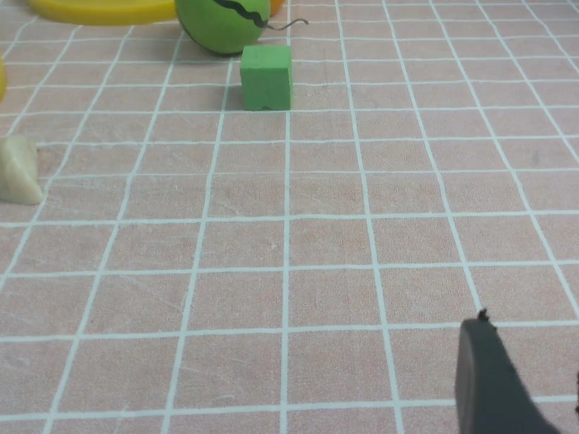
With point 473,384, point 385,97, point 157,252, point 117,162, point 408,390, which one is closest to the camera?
point 473,384

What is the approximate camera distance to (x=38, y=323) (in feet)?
0.897

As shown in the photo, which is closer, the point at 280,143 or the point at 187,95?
the point at 280,143

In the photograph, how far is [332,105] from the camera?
0.417m

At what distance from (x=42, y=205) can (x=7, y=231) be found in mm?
25

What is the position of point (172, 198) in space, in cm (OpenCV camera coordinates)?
(-7.1, -1.1, 34.1)

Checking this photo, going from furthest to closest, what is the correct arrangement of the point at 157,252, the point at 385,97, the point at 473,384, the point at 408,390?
the point at 385,97 > the point at 157,252 > the point at 408,390 > the point at 473,384

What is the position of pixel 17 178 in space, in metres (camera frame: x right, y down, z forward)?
(-0.160, -0.023, 0.335)

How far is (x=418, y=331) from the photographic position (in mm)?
260

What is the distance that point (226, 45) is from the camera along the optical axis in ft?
1.523

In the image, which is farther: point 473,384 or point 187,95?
point 187,95

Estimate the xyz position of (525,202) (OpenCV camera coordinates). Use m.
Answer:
(0.144, -0.009, 0.328)

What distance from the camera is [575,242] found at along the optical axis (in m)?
0.301

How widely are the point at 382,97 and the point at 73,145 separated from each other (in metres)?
0.227

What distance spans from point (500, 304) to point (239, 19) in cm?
30.6

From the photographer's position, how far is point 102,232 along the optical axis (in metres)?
0.319

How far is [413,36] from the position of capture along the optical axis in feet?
1.652

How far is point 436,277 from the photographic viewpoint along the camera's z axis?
0.285 m

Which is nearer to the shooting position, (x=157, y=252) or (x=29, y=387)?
(x=29, y=387)

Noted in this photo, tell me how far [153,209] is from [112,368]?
0.359 feet

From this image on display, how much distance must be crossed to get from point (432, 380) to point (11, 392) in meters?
0.185

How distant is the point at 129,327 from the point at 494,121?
11.31 inches

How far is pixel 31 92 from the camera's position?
0.441 metres
